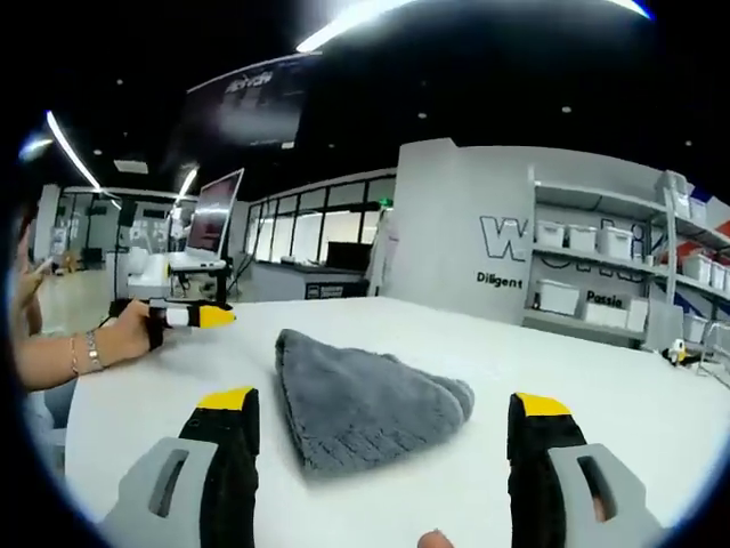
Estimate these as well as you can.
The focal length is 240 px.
depth of the spot at (356, 394)
Say it as you would aloud. Answer: twenty centimetres
Give me the range from the camera to the spot at (427, 254). Say it as you would aloud. Answer: two hundred eighty-three centimetres
Figure out whether the spot at (183, 270) or the spot at (484, 145) is nearer the camera. Answer: the spot at (183, 270)
Find the distance between the spot at (449, 235) and the camera. Say it as you would aloud. Answer: two hundred seventy-one centimetres
How far is the spot at (183, 270) located from the spot at (422, 418)? Say it as you would aloud. Answer: fifty-five centimetres
Give me the direct distance from the spot at (356, 394) to the spot at (484, 145). Say it as you would aloud. Answer: three hundred twenty centimetres
Where along the depth axis is the spot at (310, 397), counting from the camera? Say it as you would aloud. Answer: nineteen centimetres
